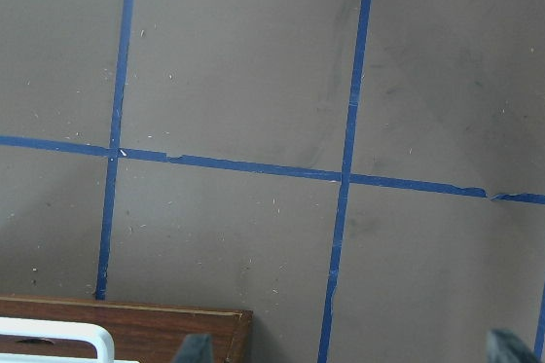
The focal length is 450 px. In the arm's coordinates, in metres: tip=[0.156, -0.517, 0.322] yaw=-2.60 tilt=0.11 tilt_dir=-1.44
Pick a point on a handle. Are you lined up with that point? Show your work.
Handle: at (92, 334)
Spot straight below the gripper: (313, 233)
Error right in the picture ≈ -0.180 m
Error up in the picture ≈ -0.060 m
Picture right, in the arm's axes = (cos(yaw), sin(yaw)) = (cos(-2.60), sin(-2.60)) = (-0.857, -0.516)
Picture up, in the arm's axes = (-sin(yaw), cos(yaw)) = (0.516, -0.857)
Move = error right × picture right + error up × picture up = -0.180 × (-0.857, -0.516) + (-0.060) × (0.516, -0.857) = (0.123, 0.144) m
Goal = tip + move = (0.156, -0.517) + (0.123, 0.144) = (0.279, -0.373) m
Length of the move = √(0.123² + 0.144²) = 0.189 m
Lined up (within 0.02 m)? 0.189 ≥ 0.02, so no
